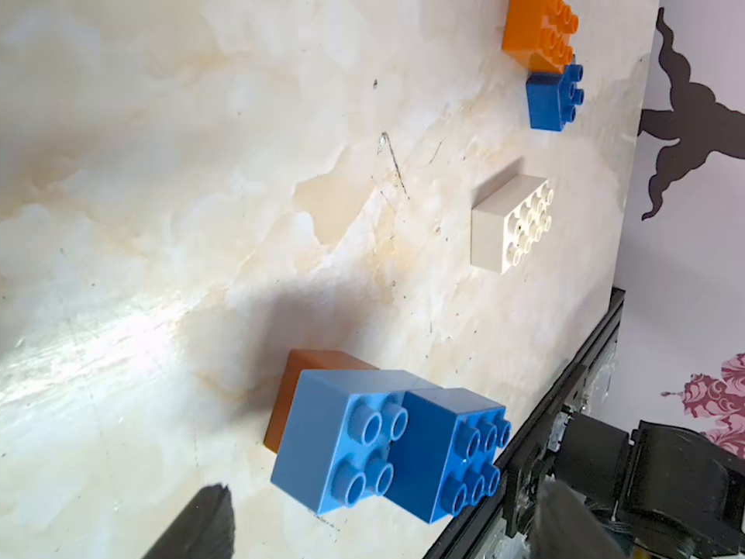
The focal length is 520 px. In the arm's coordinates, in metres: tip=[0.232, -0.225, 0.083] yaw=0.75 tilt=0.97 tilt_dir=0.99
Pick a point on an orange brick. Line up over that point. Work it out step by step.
Orange brick: pixel (540, 17)
Spot straight below the gripper: (158, 390)
Gap right in the image ≈ 0.205 m
Gap up in the image ≈ 0.097 m
Image right, in the arm's axes = (cos(yaw), sin(yaw)) = (cos(0.75), sin(0.75)) = (0.732, 0.682)
Image up, in the arm's axes = (-sin(yaw), cos(yaw)) = (-0.682, 0.732)
Move = gap right * image right + gap up * image up = 0.205 * (0.732, 0.682) + 0.097 * (-0.682, 0.732) = (0.084, 0.211) m
Goal = tip + move = (0.232, -0.225) + (0.084, 0.211) = (0.316, -0.014) m
Length of the move = sqrt(0.084^2 + 0.211^2) = 0.227 m
Lined up before the move (within 0.02 m)? 0.227 >= 0.02, so no
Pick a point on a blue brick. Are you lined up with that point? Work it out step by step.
Blue brick: pixel (458, 430)
Spot straight below the gripper: (158, 390)
Gap right in the image ≈ 0.060 m
Gap up in the image ≈ -0.023 m
Image right, in the arm's axes = (cos(yaw), sin(yaw)) = (cos(0.75), sin(0.75)) = (0.732, 0.682)
Image up, in the arm's axes = (-sin(yaw), cos(yaw)) = (-0.682, 0.732)
Move = gap right * image right + gap up * image up = 0.060 * (0.732, 0.682) + (-0.023) * (-0.682, 0.732) = (0.060, 0.024) m
Goal = tip + move = (0.232, -0.225) + (0.060, 0.024) = (0.292, -0.201) m
Length of the move = sqrt(0.060^2 + 0.024^2) = 0.065 m
Lined up (within 0.02 m)? 0.065 >= 0.02, so no
